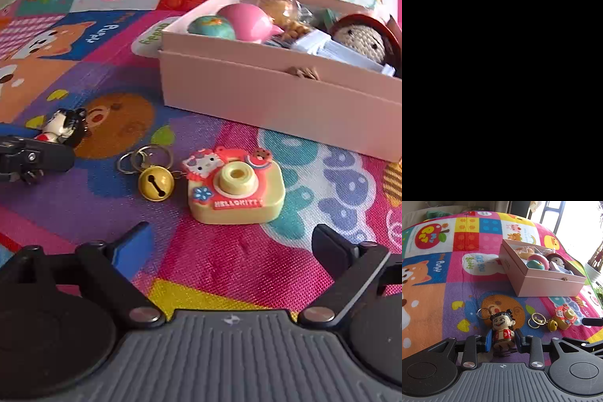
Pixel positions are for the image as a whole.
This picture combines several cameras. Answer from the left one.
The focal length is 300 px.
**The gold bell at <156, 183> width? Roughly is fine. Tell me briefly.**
The width of the gold bell at <156, 183> is 22 mm.

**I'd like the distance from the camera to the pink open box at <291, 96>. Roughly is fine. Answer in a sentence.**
The pink open box at <291, 96> lies at roughly 199 mm from the camera.

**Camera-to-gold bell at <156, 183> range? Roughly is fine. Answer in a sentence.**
The estimated depth of the gold bell at <156, 183> from the camera is 167 mm.

